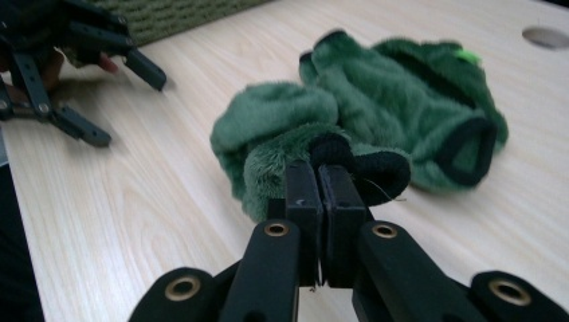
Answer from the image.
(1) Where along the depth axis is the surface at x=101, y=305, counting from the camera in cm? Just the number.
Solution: 17.4
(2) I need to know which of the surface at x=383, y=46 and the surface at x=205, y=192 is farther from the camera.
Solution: surface at x=383, y=46
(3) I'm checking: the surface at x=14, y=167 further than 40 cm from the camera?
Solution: No.
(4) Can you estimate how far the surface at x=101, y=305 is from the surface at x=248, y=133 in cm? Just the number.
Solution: 13.7
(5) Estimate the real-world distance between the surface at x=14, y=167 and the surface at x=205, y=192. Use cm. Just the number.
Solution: 17.3
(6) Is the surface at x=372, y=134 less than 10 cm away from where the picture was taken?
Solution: No.
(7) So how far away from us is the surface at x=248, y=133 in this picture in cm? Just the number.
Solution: 18.5
